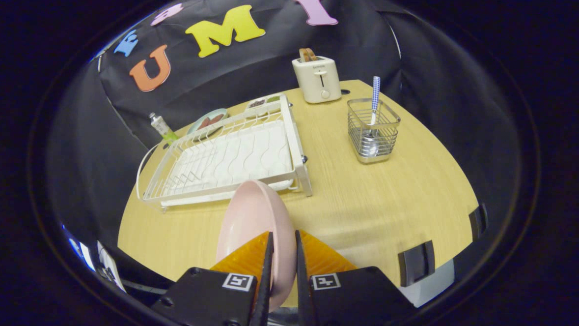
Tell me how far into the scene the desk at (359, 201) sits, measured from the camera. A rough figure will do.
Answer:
0.23 meters
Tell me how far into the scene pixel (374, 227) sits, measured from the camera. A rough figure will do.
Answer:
0.19 meters
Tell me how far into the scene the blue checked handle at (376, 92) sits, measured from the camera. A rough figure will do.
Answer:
0.21 meters
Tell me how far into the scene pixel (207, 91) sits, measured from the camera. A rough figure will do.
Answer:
0.63 meters
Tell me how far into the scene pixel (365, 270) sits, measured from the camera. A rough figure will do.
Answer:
0.06 meters
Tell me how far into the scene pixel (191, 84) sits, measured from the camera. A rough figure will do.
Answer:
0.57 meters
